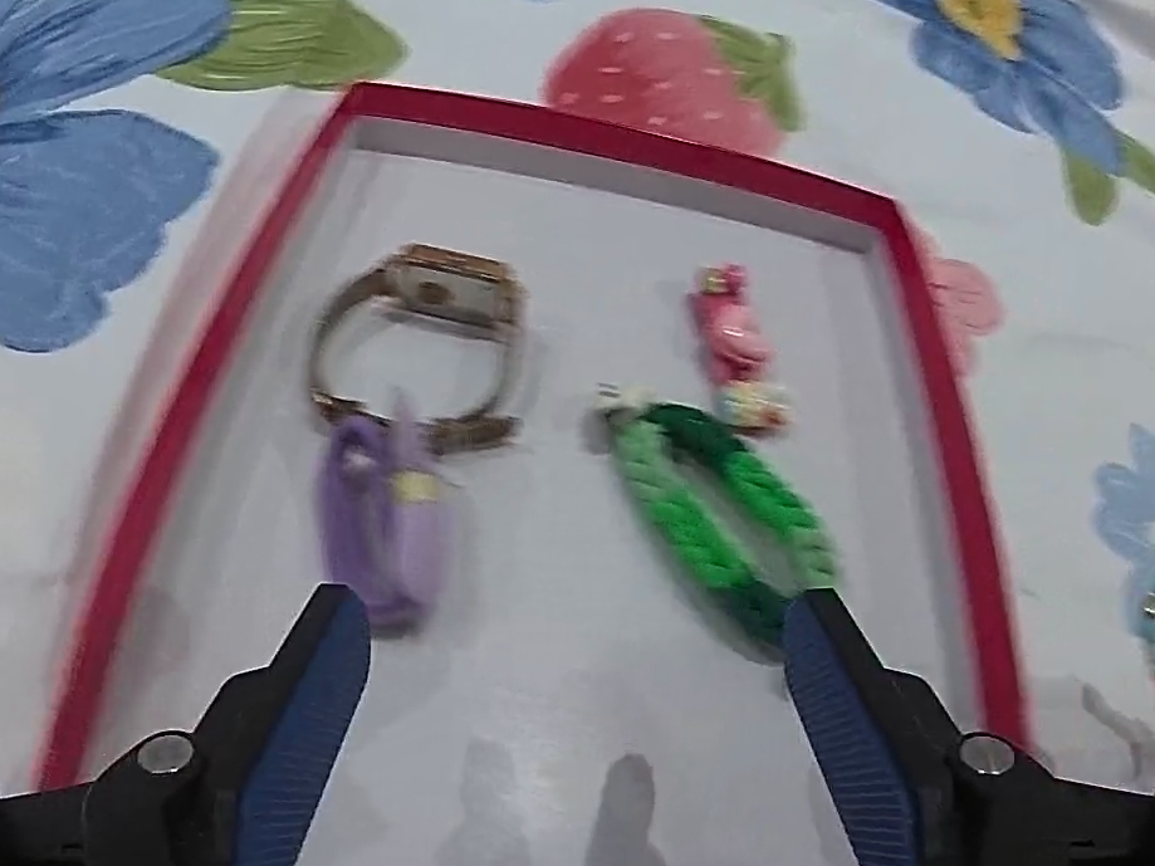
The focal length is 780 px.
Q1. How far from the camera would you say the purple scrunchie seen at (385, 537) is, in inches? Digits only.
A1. 6.9

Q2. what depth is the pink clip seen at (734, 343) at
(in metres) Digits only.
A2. 0.237

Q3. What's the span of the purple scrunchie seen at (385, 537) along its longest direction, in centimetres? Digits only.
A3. 5.0

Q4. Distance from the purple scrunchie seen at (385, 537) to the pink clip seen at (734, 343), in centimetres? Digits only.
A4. 12.3

